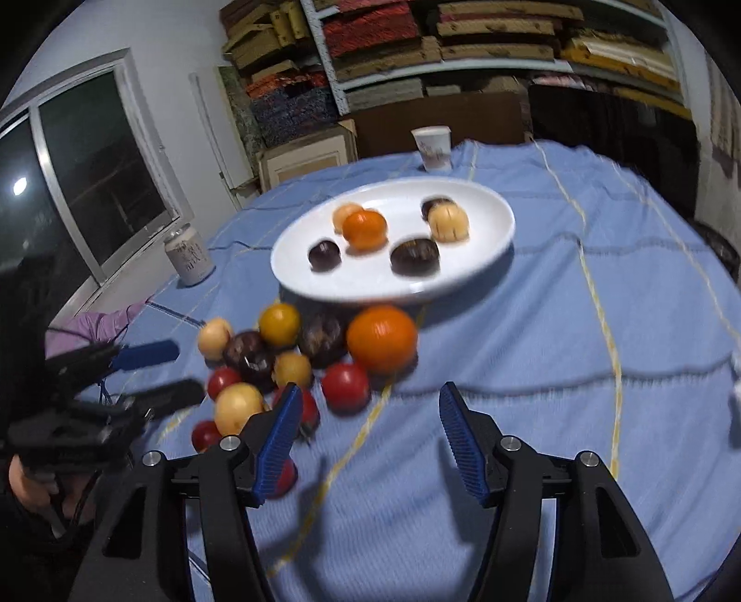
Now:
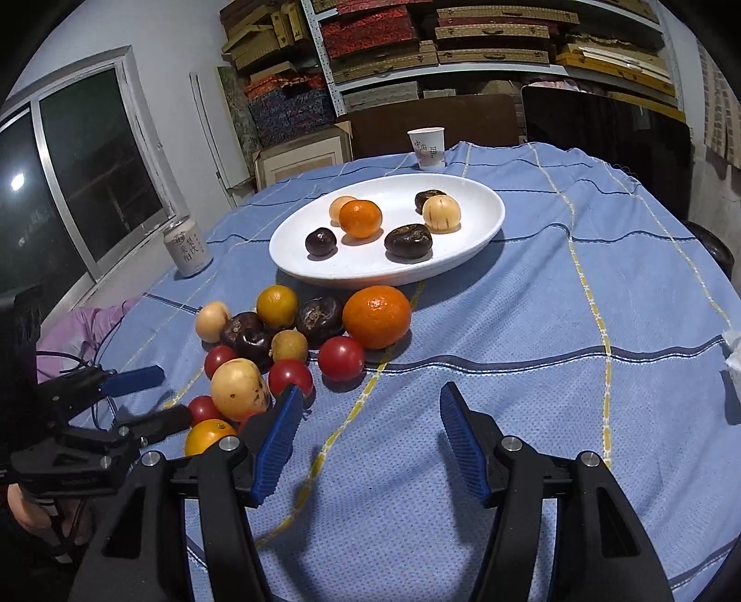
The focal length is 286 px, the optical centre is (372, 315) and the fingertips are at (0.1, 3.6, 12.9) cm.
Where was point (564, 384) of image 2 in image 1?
[573, 411]
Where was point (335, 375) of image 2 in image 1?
[340, 402]
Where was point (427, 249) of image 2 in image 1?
[434, 263]
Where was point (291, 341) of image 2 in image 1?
[294, 365]
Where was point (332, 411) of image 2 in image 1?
[337, 439]
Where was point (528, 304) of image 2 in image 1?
[537, 324]
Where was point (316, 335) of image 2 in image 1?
[319, 358]
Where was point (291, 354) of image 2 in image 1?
[294, 378]
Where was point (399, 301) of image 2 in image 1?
[405, 320]
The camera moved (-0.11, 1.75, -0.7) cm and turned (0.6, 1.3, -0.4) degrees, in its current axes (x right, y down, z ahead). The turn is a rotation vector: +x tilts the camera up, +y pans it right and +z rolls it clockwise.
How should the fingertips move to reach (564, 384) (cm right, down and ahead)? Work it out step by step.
In image 1: (573, 411)
Lens distortion: too large to triangulate
Estimated depth ≈ 13.6 cm
Right of the camera ≈ 11.2 cm
Down from the camera ≈ 4.0 cm
Offset = (right, down, depth) - fingertips = (11.2, 4.0, 13.6) - (0.1, 3.6, 12.9) = (11.1, 0.4, 0.7) cm
Between the fingers? no
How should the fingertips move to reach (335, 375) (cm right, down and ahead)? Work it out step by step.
In image 1: (340, 402)
Lens distortion: too large to triangulate
Estimated depth ≈ 17.2 cm
Right of the camera = (x - centre x) · depth / focal length = (335 - 372) · 17.2 / 286 = -2.2 cm
Down from the camera = (y - centre y) · depth / focal length = (375 - 315) · 17.2 / 286 = 3.6 cm
Offset = (right, down, depth) - fingertips = (-2.2, 3.6, 17.2) - (0.1, 3.6, 12.9) = (-2.3, 0.0, 4.3) cm
Between the fingers? no
